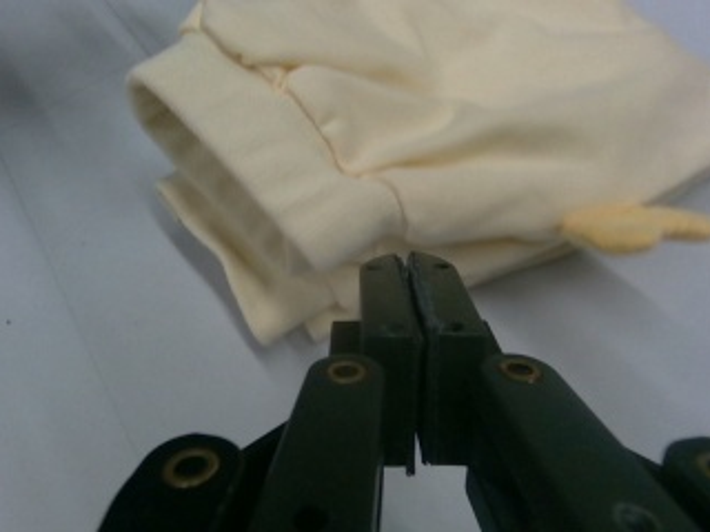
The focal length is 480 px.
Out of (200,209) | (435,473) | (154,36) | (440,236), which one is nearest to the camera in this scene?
(440,236)

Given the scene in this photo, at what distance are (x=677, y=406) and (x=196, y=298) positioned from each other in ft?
0.58

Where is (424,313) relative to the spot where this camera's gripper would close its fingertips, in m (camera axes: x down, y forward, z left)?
(0.002, -0.029, -0.002)

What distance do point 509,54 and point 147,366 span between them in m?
0.18

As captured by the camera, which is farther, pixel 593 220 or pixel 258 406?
pixel 258 406

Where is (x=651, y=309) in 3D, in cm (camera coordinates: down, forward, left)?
(1.6, 17.2, -10.7)

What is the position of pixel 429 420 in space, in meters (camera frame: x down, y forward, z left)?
(0.025, 0.078, -0.012)

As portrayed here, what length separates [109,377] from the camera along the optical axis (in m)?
0.18

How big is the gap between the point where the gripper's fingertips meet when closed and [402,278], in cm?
1.1

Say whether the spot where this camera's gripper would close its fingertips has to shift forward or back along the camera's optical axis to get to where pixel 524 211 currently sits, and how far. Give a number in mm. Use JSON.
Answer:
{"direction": "forward", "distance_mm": 32}

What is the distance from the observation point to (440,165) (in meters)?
0.14

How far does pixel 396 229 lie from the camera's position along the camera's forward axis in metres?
0.12

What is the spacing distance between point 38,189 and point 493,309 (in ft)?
0.71

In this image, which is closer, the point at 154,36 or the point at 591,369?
the point at 591,369

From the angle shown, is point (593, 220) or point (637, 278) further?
point (637, 278)

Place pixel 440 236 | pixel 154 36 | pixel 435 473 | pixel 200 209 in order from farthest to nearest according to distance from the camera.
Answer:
pixel 154 36, pixel 200 209, pixel 435 473, pixel 440 236

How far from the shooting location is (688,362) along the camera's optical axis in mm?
162

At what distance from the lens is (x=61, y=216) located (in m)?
0.22

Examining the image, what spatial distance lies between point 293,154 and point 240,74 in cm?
3.1

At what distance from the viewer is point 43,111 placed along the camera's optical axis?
258 millimetres

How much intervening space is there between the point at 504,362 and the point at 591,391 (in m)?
0.11

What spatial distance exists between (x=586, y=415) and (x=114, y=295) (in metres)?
0.19

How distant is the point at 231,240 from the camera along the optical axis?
17.1 centimetres

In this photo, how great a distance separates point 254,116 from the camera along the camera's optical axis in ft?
0.44

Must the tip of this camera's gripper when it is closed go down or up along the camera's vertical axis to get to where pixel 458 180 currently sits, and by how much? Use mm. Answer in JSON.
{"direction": "up", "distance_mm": 29}

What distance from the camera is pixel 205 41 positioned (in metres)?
0.14

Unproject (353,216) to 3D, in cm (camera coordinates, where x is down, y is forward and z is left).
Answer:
(-1.2, 11.6, 0.0)
